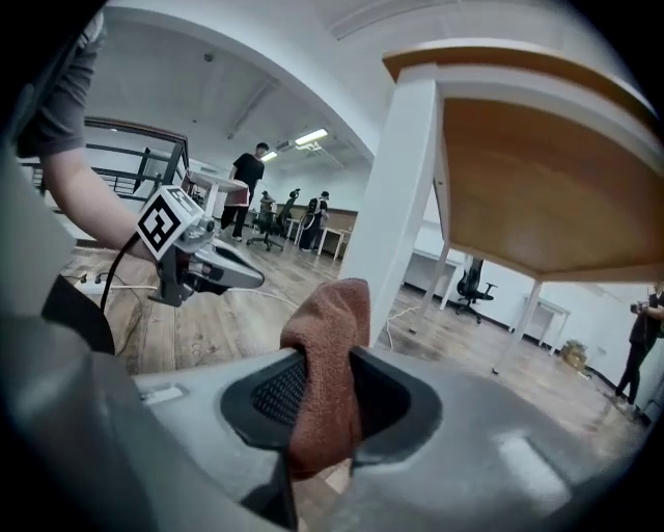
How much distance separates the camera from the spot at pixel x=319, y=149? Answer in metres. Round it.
From the viewpoint of this photo, the spot at pixel x=319, y=149 is 3.49 metres away.

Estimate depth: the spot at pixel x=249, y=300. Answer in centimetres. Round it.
The distance from the camera to the spot at pixel x=249, y=300 is 81 centimetres.

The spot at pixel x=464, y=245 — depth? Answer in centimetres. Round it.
The depth of the spot at pixel x=464, y=245 is 86 centimetres.

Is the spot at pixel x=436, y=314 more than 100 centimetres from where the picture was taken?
Yep.

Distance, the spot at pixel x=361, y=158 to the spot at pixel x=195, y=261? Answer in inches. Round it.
The vector from the spot at pixel x=361, y=158 to the spot at pixel x=195, y=261 has a length of 196 inches.

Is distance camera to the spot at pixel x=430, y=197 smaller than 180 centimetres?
Nope.

